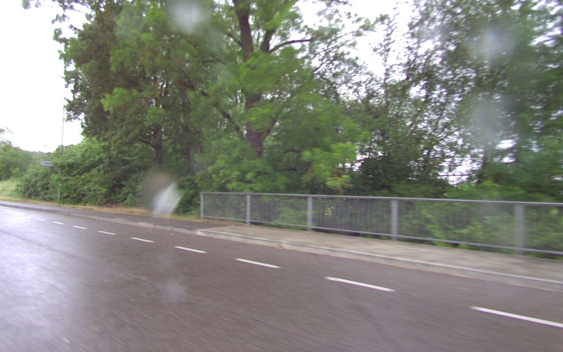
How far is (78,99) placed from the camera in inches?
678

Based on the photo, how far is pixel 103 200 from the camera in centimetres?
1834

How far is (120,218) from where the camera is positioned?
12.7m

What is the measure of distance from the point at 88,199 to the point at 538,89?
857 inches

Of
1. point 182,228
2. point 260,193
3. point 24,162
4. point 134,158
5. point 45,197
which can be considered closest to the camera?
point 182,228

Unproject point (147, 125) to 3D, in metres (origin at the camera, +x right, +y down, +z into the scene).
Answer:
(-5.69, -2.09, 14.40)

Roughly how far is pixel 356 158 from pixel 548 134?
21.3ft

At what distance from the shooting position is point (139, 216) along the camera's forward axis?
13.8 metres

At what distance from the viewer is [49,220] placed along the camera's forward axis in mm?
13530

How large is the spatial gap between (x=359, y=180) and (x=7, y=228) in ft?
42.6

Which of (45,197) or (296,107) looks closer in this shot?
(296,107)

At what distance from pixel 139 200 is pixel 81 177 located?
232 inches

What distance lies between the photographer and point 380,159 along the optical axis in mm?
15292

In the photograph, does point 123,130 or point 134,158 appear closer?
point 123,130

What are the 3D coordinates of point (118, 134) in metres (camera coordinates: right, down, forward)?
(-7.30, -1.82, 15.09)

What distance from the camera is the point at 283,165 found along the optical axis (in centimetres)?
1288

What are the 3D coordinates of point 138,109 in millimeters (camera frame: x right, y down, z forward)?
(-6469, -2935, 15302)

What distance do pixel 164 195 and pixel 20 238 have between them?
838 cm

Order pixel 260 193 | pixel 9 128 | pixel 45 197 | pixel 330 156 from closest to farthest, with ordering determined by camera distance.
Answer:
pixel 330 156, pixel 260 193, pixel 45 197, pixel 9 128

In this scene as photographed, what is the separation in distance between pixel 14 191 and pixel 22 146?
39587 mm

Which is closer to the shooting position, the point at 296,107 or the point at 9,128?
the point at 296,107

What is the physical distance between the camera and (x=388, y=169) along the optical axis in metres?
16.6

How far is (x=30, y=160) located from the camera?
50.4 metres
